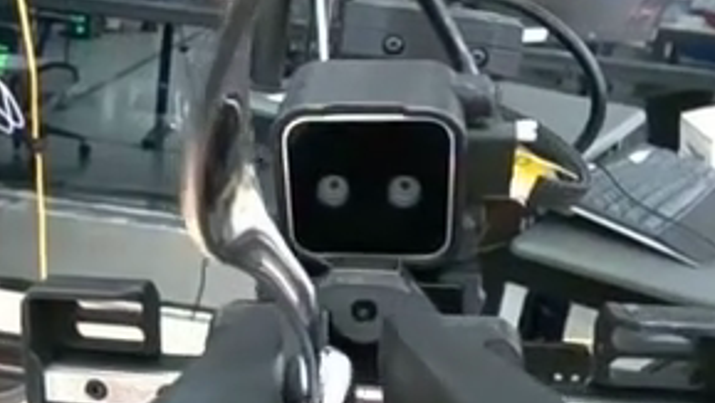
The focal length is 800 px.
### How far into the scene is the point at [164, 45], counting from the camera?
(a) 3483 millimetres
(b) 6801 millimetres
a

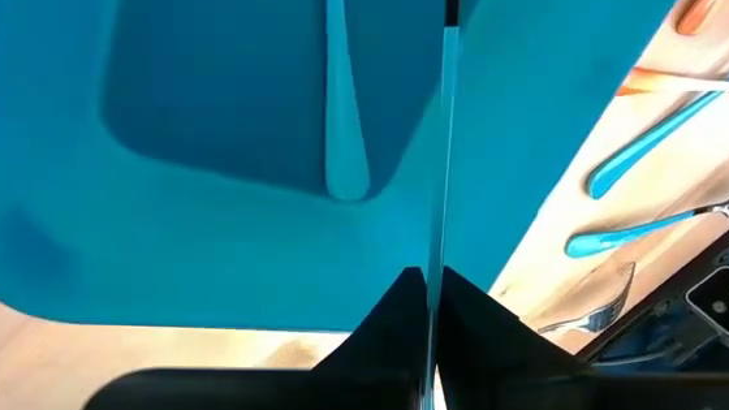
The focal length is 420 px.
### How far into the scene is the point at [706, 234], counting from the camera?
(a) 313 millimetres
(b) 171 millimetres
a

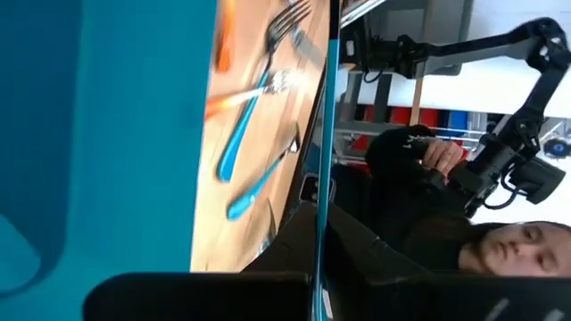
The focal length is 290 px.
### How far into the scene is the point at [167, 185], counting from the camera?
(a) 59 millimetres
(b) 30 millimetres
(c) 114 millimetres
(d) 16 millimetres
c

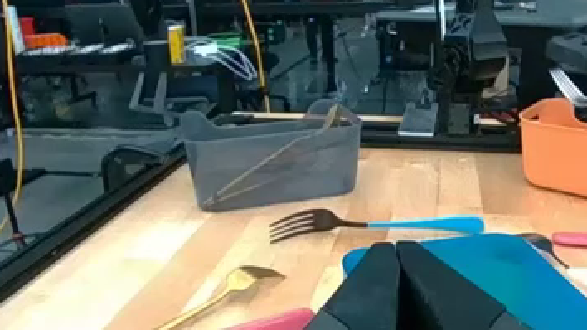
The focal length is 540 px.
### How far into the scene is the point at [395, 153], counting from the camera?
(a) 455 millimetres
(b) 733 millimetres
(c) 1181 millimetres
b

